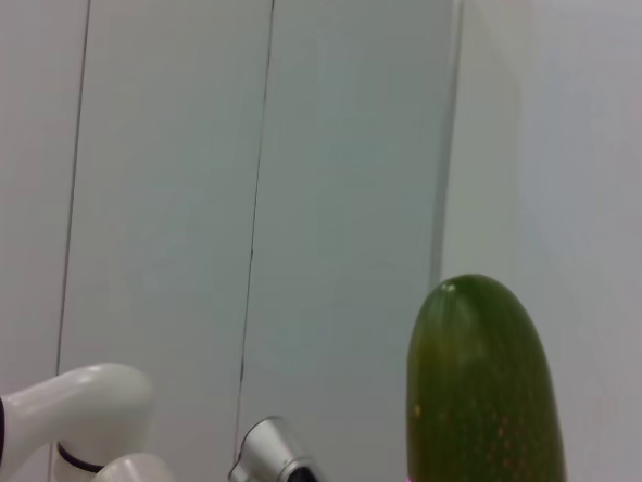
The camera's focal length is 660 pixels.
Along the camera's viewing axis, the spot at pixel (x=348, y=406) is 137.1 cm out.
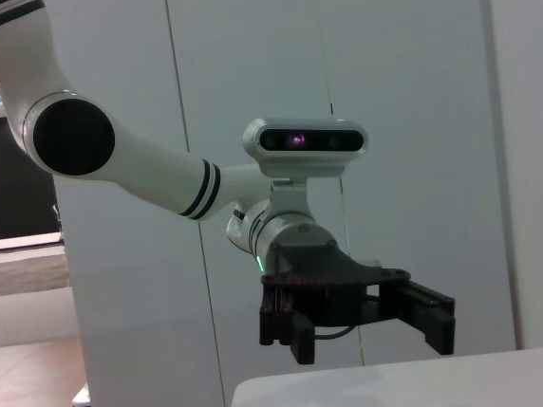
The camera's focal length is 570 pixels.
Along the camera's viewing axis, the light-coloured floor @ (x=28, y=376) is 291.8 cm out.
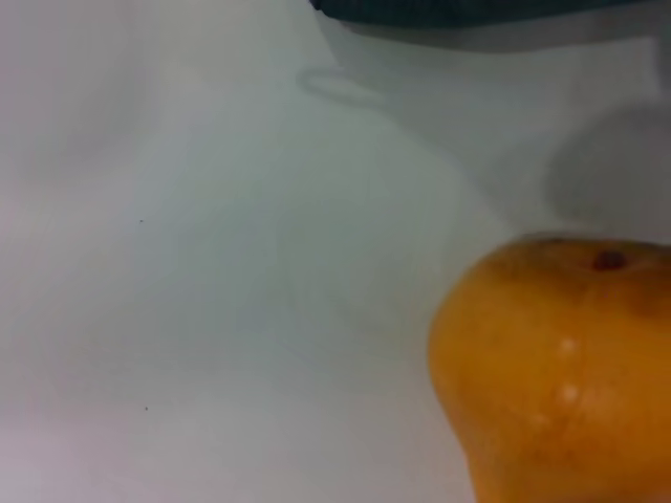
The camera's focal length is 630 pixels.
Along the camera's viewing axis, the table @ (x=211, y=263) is 20.6 cm out.
